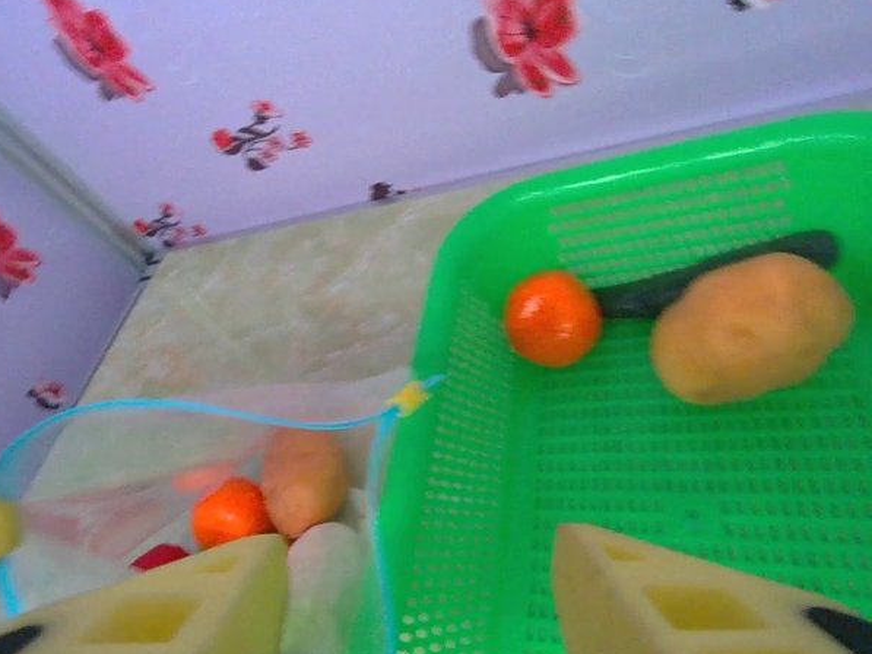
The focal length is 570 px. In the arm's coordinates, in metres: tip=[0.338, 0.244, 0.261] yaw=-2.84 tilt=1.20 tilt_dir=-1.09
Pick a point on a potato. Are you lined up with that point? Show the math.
Potato: pixel (752, 326)
Where the gripper would land if lowered straight down: below the picture
Offset right in the picture ~ 0.101 m
Offset up in the picture ~ 0.149 m
Picture right, in the arm's axes = (cos(yaw), sin(yaw)) = (cos(-2.84), sin(-2.84)) = (-0.955, -0.297)
Picture up, in the arm's axes = (-sin(yaw), cos(yaw)) = (0.297, -0.955)
Move = offset right * picture right + offset up * picture up = 0.101 * (-0.955, -0.297) + 0.149 * (0.297, -0.955) = (-0.052, -0.172) m
Goal = tip + move = (0.338, 0.244) + (-0.052, -0.172) = (0.286, 0.072) m
Distance to move = sqrt((-0.052)**2 + (-0.172)**2) = 0.180 m
Lined up (within 0.02 m)? 0.180 >= 0.02, so no
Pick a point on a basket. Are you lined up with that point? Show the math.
Basket: pixel (463, 421)
Where the gripper would land if lowered straight down: below the picture
Offset right in the picture ~ -0.056 m
Offset up in the picture ~ 0.147 m
Picture right, in the arm's axes = (cos(yaw), sin(yaw)) = (cos(-2.84), sin(-2.84)) = (-0.955, -0.297)
Picture up, in the arm's axes = (-sin(yaw), cos(yaw)) = (0.297, -0.955)
Move = offset right * picture right + offset up * picture up = -0.056 * (-0.955, -0.297) + 0.147 * (0.297, -0.955) = (0.097, -0.124) m
Goal = tip + move = (0.338, 0.244) + (0.097, -0.124) = (0.435, 0.120) m
Distance to move = sqrt(0.097**2 + (-0.124)**2) = 0.157 m
Lined up (within 0.02 m)? 0.157 >= 0.02, so no
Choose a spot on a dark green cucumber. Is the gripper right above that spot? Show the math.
Dark green cucumber: pixel (647, 295)
Where the gripper would land if lowered straight down: below the picture
Offset right in the picture ~ 0.066 m
Offset up in the picture ~ 0.221 m
Picture right, in the arm's axes = (cos(yaw), sin(yaw)) = (cos(-2.84), sin(-2.84)) = (-0.955, -0.297)
Picture up, in the arm's axes = (-sin(yaw), cos(yaw)) = (0.297, -0.955)
Move = offset right * picture right + offset up * picture up = 0.066 * (-0.955, -0.297) + 0.221 * (0.297, -0.955) = (0.003, -0.231) m
Goal = tip + move = (0.338, 0.244) + (0.003, -0.231) = (0.341, 0.013) m
Distance to move = sqrt(0.003**2 + (-0.231)**2) = 0.231 m
Lined up (within 0.02 m)? 0.231 >= 0.02, so no
